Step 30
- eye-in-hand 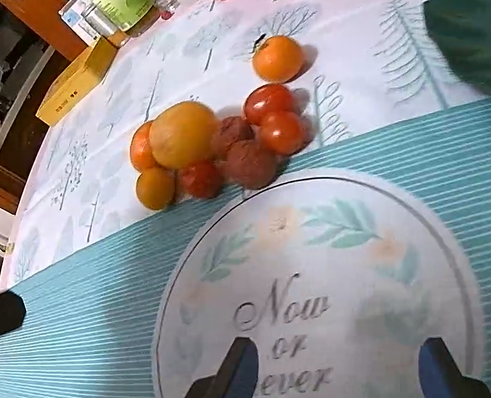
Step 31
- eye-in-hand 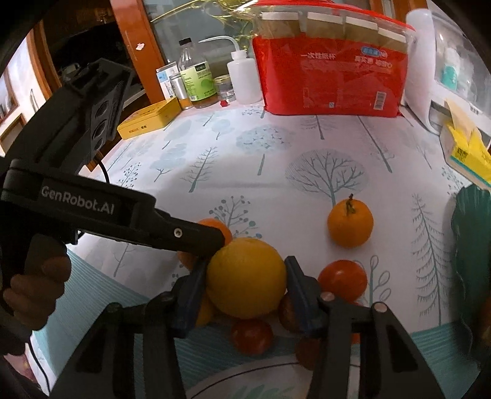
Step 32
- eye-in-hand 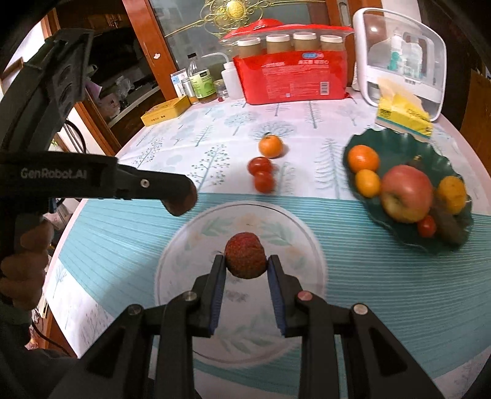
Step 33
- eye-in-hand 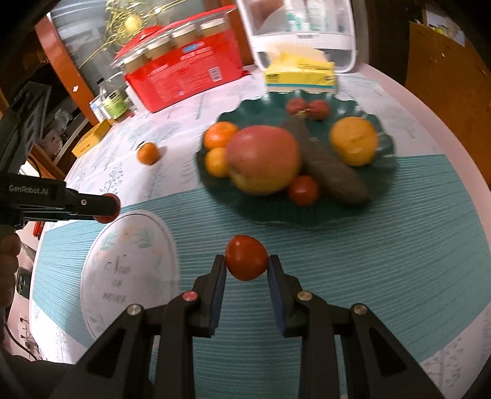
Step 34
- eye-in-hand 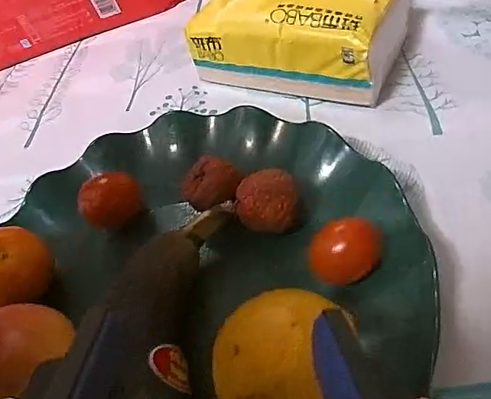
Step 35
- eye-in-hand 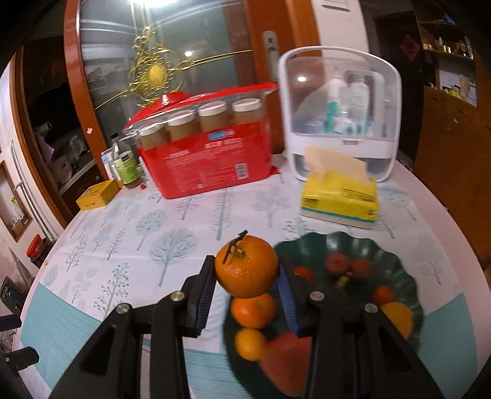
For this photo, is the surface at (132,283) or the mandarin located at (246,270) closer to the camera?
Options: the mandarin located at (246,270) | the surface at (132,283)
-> the mandarin located at (246,270)
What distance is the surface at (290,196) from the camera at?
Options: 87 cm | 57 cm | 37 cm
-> 37 cm
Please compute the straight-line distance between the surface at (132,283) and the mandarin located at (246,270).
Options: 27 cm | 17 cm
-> 27 cm
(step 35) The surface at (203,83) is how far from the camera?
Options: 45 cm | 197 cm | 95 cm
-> 45 cm
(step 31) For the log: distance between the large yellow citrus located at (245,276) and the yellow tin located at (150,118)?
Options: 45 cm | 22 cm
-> 45 cm
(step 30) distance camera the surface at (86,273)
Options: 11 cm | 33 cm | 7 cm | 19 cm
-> 33 cm
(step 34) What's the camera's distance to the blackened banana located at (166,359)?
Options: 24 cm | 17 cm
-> 17 cm
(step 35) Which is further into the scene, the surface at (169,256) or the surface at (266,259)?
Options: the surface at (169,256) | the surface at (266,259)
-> the surface at (169,256)
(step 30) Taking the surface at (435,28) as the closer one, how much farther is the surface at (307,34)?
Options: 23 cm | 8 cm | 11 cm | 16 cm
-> 11 cm
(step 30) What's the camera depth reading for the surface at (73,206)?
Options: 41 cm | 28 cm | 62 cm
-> 41 cm
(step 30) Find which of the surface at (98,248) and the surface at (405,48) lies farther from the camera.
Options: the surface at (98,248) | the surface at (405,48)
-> the surface at (98,248)
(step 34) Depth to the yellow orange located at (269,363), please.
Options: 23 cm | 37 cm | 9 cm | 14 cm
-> 14 cm
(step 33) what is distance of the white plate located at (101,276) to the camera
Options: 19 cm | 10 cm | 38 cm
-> 19 cm
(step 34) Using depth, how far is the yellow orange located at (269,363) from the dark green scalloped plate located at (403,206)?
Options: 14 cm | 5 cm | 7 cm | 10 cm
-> 10 cm
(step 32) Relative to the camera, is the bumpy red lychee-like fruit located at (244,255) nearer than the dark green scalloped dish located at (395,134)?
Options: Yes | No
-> Yes
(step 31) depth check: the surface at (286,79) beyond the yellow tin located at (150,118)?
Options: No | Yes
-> No
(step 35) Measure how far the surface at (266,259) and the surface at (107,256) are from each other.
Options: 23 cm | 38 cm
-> 38 cm
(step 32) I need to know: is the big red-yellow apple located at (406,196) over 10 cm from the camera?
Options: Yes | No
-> Yes
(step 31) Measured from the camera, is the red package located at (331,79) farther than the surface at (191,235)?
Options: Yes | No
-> Yes
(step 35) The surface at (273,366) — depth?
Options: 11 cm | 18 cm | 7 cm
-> 11 cm
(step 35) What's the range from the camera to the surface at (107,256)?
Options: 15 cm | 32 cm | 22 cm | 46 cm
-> 32 cm
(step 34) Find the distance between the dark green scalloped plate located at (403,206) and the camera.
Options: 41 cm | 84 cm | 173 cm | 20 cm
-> 20 cm
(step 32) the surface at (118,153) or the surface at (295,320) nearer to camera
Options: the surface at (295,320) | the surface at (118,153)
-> the surface at (295,320)
